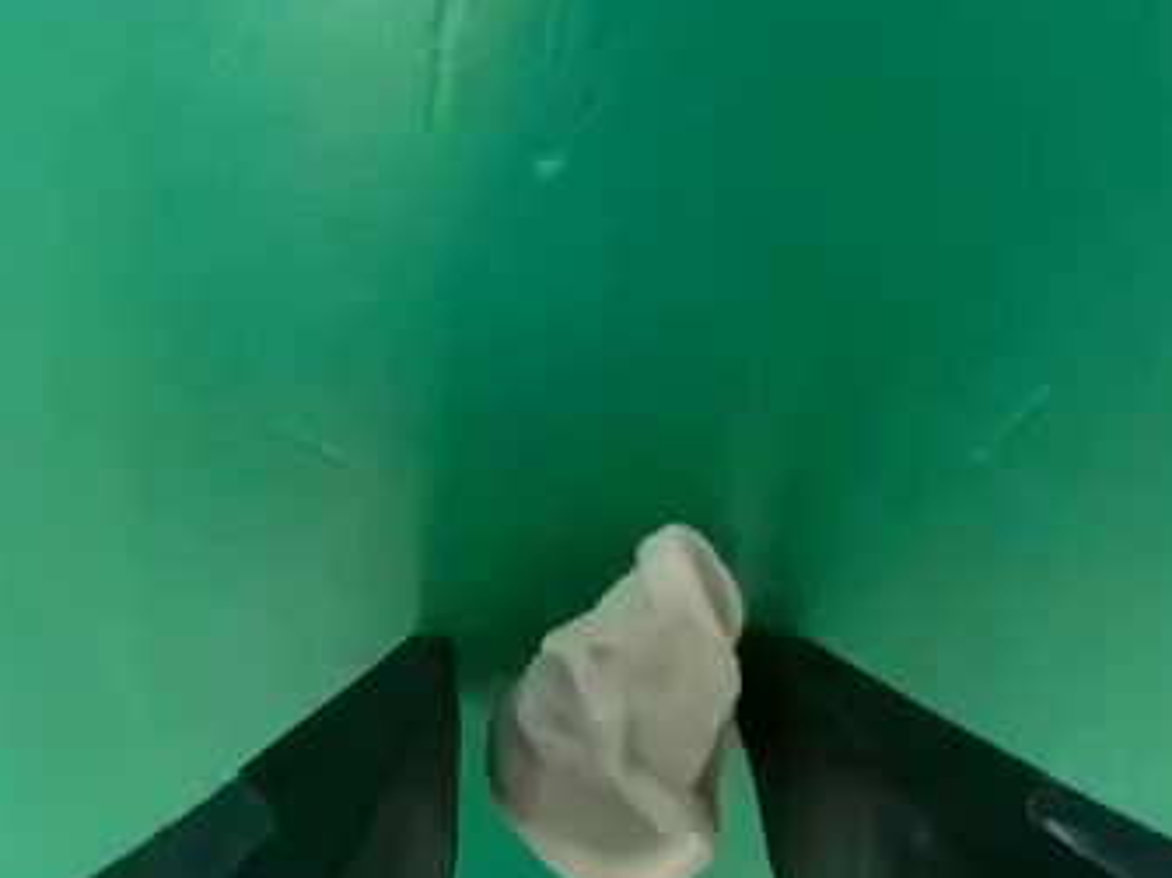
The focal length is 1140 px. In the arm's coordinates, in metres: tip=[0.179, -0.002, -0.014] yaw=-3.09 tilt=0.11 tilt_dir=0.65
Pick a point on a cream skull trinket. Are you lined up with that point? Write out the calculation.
Cream skull trinket: pixel (620, 722)
Spot straight below the gripper: (606, 691)
Error right in the picture ≈ 0.001 m
Error up in the picture ≈ 0.005 m, after correcting for the viewing angle (in raw pixels, the point is below the landing spot)
Picture right, in the arm's axes = (cos(yaw), sin(yaw)) = (cos(-3.09), sin(-3.09)) = (-0.999, -0.052)
Picture up, in the arm's axes = (-sin(yaw), cos(yaw)) = (0.052, -0.999)
Move = error right × picture right + error up × picture up = 0.001 × (-0.999, -0.052) + 0.005 × (0.052, -0.999) = (-0.001, -0.005) m
Goal = tip + move = (0.179, -0.002) + (-0.001, -0.005) = (0.178, -0.007) m
Length of the move = √((-0.001)² + (-0.005)²) = 0.005 m
Lined up (within 0.02 m)? 0.005 < 0.02, so yes
